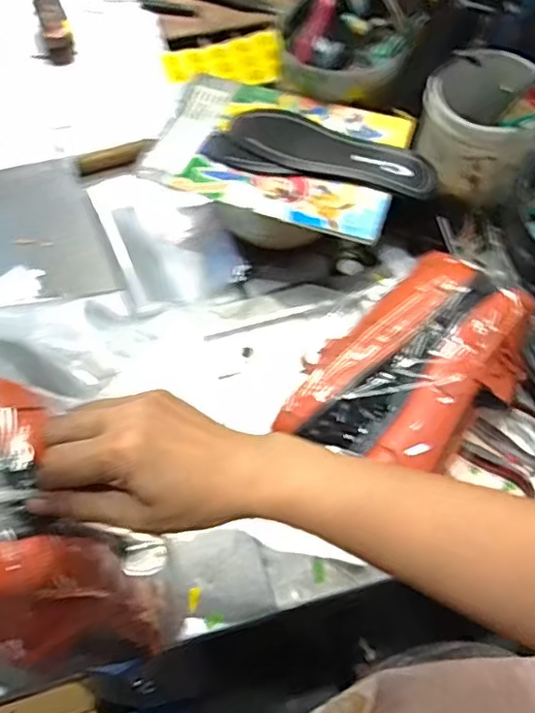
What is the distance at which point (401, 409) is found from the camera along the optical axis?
0.496 metres

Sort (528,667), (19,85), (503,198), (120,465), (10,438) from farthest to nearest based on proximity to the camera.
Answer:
1. (19,85)
2. (503,198)
3. (10,438)
4. (120,465)
5. (528,667)

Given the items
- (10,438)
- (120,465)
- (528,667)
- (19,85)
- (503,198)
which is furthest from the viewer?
(19,85)

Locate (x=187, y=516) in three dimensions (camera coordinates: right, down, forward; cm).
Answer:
(-3.8, 7.5, 28.6)

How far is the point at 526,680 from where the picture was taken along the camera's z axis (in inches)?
8.40

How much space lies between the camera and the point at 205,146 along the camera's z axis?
63.1 centimetres

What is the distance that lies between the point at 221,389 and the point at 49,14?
0.580 meters

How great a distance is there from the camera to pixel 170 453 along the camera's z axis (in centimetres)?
28.1

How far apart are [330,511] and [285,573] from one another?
0.817 feet

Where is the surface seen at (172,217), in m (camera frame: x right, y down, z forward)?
(-0.108, -0.158, 0.681)

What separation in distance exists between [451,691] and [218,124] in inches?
22.45

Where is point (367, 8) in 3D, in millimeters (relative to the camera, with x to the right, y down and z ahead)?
(108, -376, 644)

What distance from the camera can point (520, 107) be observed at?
1.942 ft

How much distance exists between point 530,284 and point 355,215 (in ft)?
0.645

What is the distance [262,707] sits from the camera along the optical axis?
3.620 feet

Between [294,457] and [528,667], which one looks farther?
[294,457]

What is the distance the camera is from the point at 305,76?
0.635m

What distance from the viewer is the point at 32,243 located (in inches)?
26.78

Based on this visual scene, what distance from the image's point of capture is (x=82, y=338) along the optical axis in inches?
23.57

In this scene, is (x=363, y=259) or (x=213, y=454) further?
(x=363, y=259)

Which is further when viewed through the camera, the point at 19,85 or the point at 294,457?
the point at 19,85

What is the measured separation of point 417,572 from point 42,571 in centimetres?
18.4

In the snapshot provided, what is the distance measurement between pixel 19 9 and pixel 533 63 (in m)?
0.725
